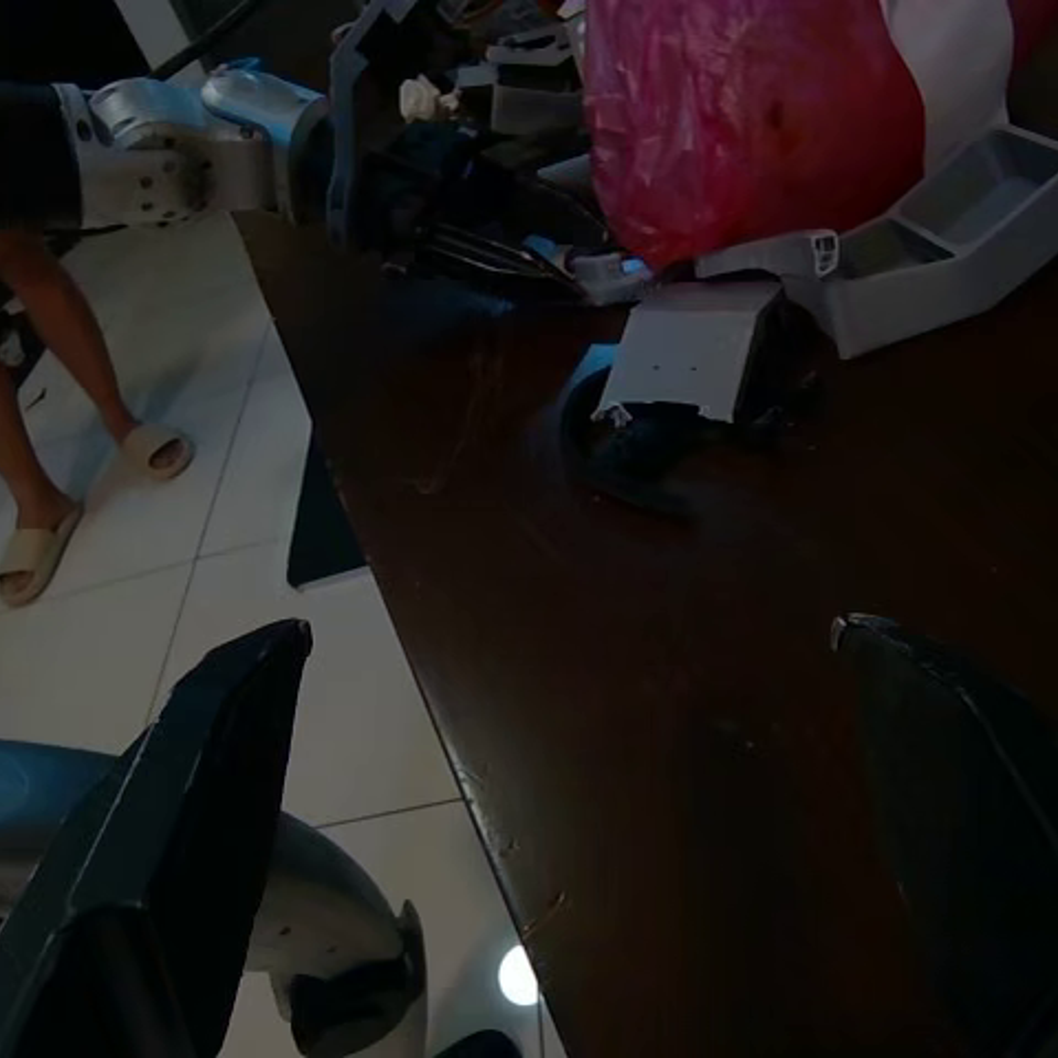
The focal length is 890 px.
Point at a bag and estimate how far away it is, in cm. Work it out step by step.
Location: (750, 120)
Endpoints: (594, 133), (977, 133)
Apparent span = 977 − 594 = 383 px
True span ≈ 15.2 cm
Distance from the camera = focal length × true span ÷ apparent span = 890 × 15.2 ÷ 383 = 35.3 cm
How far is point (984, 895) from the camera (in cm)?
7.6
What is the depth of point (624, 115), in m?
0.368
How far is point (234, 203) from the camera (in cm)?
40.5
